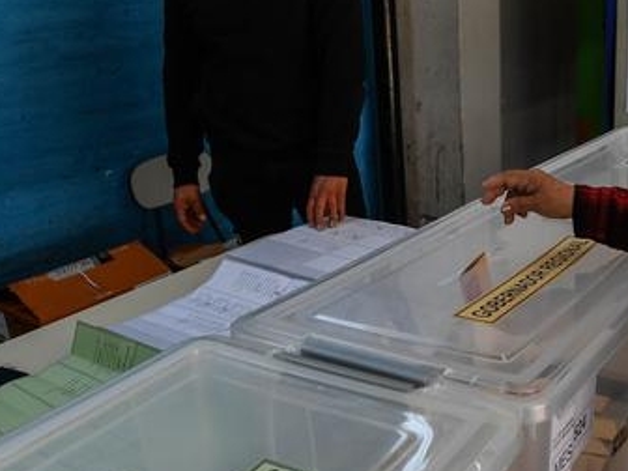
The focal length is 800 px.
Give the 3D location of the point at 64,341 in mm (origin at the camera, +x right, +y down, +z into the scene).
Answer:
(-406, 179, 1509)

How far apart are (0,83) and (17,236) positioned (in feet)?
1.34

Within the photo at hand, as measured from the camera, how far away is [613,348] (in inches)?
32.1

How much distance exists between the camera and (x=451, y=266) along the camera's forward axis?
110 centimetres

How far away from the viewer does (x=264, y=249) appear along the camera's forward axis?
158 centimetres

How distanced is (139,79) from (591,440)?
77.7 inches

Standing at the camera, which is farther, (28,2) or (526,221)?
(28,2)

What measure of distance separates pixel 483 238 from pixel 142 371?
57 centimetres

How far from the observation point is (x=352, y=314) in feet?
3.12

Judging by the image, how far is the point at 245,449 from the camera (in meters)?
0.82

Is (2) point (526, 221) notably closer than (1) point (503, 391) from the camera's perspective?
No

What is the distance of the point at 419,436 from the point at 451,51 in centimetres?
260

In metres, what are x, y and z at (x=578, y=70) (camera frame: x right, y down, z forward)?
(1.45, -0.91, 4.18)

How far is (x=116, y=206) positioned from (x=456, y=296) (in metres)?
1.79

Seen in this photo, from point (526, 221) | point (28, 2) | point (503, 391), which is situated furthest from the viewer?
point (28, 2)

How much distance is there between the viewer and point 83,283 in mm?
2295

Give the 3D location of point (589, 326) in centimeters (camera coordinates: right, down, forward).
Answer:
(30, 10, 84)

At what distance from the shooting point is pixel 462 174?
10.6ft

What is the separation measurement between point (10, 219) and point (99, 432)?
1720mm

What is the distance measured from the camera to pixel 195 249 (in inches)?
105

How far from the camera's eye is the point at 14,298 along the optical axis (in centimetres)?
231

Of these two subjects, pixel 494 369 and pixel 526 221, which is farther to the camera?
pixel 526 221

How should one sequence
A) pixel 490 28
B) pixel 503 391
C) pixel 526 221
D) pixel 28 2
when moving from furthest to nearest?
pixel 490 28 > pixel 28 2 > pixel 526 221 > pixel 503 391
